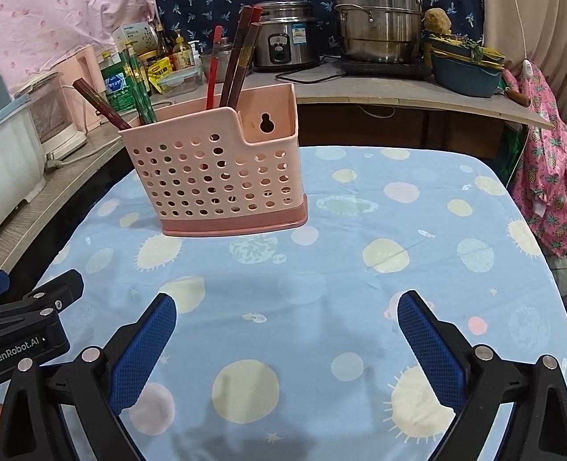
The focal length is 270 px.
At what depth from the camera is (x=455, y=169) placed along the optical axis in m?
0.354

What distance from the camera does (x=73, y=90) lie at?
1.603 feet

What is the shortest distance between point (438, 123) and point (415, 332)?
76.7cm

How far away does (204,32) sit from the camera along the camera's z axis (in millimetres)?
988

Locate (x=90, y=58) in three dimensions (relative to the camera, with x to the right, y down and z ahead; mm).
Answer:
(-514, -447, 482)

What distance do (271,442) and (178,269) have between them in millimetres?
199

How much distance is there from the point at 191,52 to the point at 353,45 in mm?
662

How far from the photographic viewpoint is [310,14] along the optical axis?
714 mm

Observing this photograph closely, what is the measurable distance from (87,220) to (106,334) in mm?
247

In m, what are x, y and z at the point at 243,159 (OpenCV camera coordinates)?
(-0.038, -0.068, 0.257)

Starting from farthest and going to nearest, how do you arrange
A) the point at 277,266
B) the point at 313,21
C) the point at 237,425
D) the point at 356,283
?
the point at 313,21 → the point at 277,266 → the point at 356,283 → the point at 237,425

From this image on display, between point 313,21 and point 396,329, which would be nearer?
point 396,329

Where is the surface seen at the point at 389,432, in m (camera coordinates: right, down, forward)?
(0.072, 0.141, 0.142)

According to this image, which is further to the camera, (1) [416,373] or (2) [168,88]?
(2) [168,88]

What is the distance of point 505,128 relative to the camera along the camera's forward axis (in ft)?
1.969

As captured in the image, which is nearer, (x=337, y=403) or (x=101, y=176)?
(x=337, y=403)

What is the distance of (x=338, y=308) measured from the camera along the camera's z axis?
225 mm

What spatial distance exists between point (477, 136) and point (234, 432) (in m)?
0.874

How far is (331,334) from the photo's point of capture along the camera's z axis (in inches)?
8.23

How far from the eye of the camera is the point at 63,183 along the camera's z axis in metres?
0.372

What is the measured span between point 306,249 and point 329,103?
1.591 feet

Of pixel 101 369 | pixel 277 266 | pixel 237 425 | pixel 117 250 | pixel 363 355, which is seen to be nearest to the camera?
pixel 101 369

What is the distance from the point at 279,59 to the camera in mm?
778
